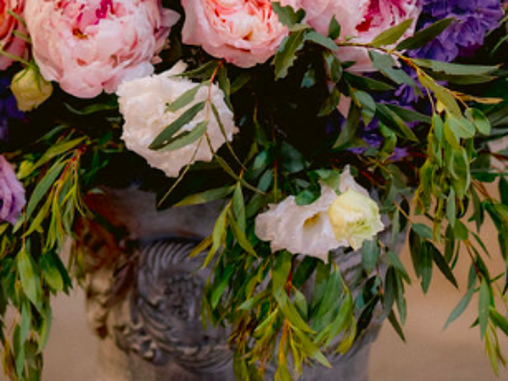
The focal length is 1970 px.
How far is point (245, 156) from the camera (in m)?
1.318
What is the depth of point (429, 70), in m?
1.303
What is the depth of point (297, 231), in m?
1.254
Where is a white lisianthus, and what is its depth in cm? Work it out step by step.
Location: (321, 221)
Endpoints: (257, 236), (378, 209)
Span in the image = √((378 − 257)² + (236 − 209)²) = 124 px
True span ≈ 7.9 cm
Distance = focal length × true span ÷ span in the image = 1970 × 7.9 ÷ 124 = 125.5 cm
